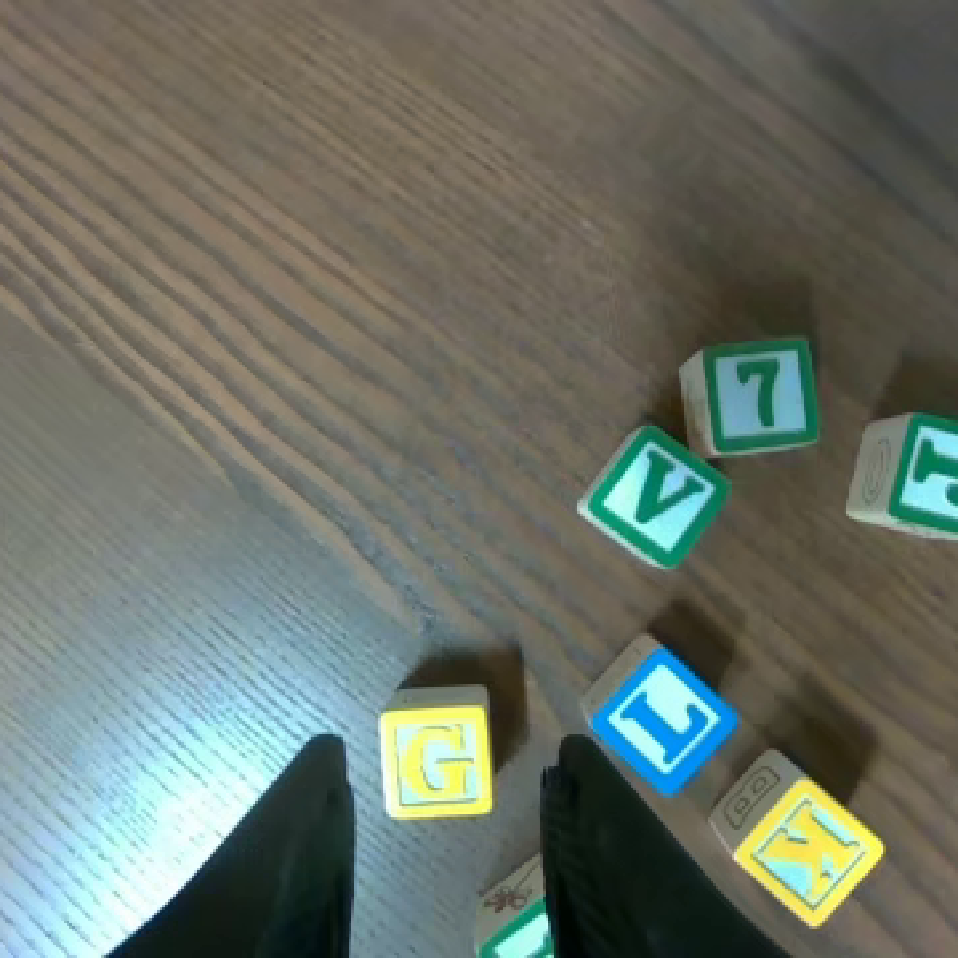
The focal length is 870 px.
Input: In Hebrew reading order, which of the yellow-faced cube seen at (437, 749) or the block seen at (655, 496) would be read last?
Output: The yellow-faced cube.
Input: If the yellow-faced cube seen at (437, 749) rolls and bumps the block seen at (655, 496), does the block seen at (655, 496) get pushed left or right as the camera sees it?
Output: Right.
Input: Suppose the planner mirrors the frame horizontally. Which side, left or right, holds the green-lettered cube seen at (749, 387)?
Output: Left.
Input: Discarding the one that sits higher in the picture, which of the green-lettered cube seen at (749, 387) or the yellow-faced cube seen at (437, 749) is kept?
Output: The yellow-faced cube.
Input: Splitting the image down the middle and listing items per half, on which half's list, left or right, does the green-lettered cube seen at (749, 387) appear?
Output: Right.
